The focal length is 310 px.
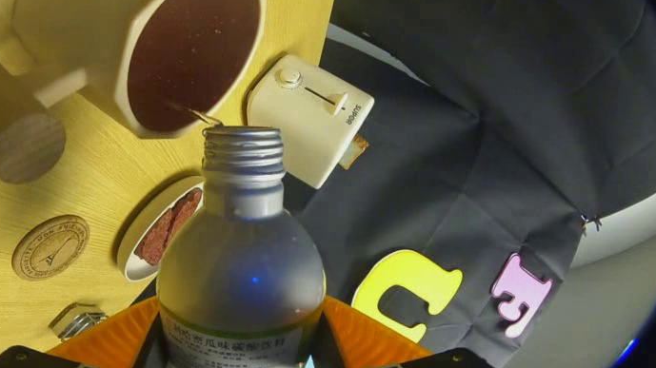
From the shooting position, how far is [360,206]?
0.810m

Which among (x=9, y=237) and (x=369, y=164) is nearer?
(x=9, y=237)

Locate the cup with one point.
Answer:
[147, 45]

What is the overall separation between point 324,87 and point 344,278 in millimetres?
561

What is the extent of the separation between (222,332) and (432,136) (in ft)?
2.993

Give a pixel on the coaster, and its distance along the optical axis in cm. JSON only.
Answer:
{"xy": [50, 246], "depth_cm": 17.9}

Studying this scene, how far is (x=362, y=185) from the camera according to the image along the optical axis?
32.33 inches

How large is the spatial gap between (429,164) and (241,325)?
0.865m

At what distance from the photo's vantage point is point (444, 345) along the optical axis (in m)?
0.808

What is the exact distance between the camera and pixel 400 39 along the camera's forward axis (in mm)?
754

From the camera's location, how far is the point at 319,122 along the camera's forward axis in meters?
0.386

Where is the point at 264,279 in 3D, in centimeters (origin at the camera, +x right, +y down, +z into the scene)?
(-1.8, 3.3, 9.0)

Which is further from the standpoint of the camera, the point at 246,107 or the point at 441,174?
the point at 441,174

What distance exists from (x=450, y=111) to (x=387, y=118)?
0.779 feet

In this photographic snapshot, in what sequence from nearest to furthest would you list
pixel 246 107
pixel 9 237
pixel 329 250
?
pixel 9 237 < pixel 246 107 < pixel 329 250

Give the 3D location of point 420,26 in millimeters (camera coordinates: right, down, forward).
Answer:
(263, -443, 677)

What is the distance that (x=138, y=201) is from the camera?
0.289 meters

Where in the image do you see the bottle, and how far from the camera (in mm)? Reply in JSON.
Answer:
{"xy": [239, 278], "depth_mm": 87}

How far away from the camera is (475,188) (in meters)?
0.905

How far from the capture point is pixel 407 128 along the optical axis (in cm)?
88.4
